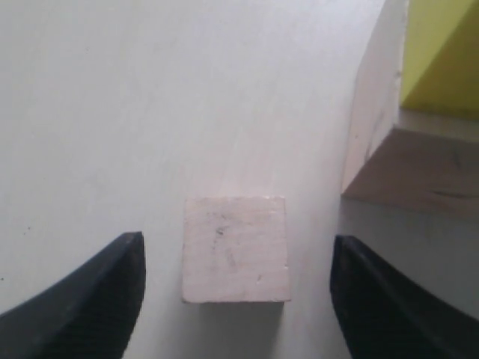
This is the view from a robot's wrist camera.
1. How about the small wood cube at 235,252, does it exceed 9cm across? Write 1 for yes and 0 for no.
0
